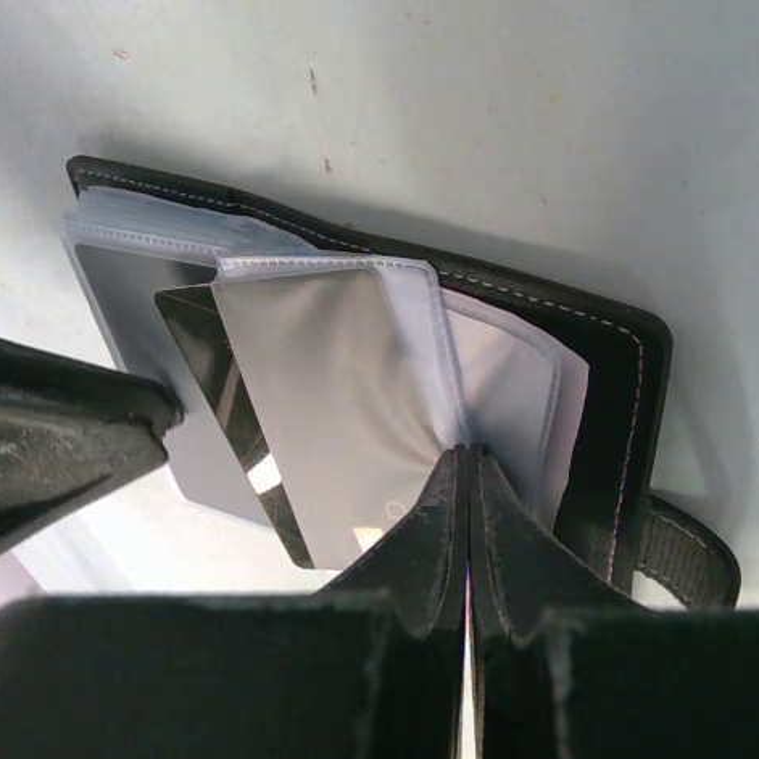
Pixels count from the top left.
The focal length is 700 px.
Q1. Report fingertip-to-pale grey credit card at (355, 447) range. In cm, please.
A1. 2.8 centimeters

